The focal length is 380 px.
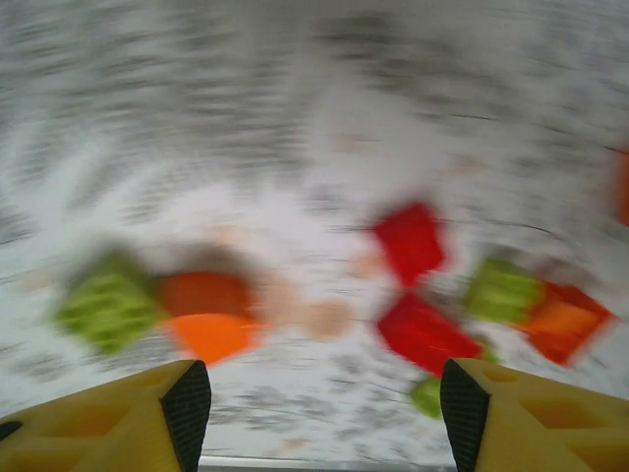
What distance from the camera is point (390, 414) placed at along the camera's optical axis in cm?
26.3

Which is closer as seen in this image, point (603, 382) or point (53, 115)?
point (53, 115)

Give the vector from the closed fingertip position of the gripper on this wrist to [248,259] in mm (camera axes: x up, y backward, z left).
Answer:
(24, -85, 34)

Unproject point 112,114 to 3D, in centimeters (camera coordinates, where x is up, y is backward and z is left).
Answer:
(4.4, -13.7, 7.4)

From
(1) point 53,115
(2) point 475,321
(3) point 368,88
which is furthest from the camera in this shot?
(2) point 475,321

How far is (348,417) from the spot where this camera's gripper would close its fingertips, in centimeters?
18.1

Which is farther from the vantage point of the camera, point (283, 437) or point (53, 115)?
point (283, 437)

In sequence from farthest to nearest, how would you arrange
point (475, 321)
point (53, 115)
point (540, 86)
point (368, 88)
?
point (475, 321), point (540, 86), point (368, 88), point (53, 115)

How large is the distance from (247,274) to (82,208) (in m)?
0.074

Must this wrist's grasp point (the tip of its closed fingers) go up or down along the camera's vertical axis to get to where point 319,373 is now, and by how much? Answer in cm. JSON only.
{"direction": "down", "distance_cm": 4.6}

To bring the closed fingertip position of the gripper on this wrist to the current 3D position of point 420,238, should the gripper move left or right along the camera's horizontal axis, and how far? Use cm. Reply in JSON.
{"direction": "right", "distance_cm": 4.5}

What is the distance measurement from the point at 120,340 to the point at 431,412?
0.664ft

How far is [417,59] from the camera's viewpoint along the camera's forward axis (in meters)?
0.157

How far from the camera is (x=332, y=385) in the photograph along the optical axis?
234mm

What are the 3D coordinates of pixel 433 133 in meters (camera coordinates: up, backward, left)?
(0.047, -0.174, -0.053)

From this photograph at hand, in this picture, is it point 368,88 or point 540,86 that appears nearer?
point 368,88

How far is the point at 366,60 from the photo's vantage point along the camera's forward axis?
0.152 metres

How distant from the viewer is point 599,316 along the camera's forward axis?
9.08 inches

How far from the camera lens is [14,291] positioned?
0.156 meters

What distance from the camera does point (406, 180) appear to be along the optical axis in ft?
0.596

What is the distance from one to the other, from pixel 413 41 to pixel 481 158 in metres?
0.067

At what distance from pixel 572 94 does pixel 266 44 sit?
15.0 cm

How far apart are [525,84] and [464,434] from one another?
16.0cm

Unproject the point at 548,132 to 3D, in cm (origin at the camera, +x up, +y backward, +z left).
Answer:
(5.3, -19.1, -11.6)

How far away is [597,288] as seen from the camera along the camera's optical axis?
0.261 m

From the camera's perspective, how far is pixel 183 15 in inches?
5.08

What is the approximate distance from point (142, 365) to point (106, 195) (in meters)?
0.090
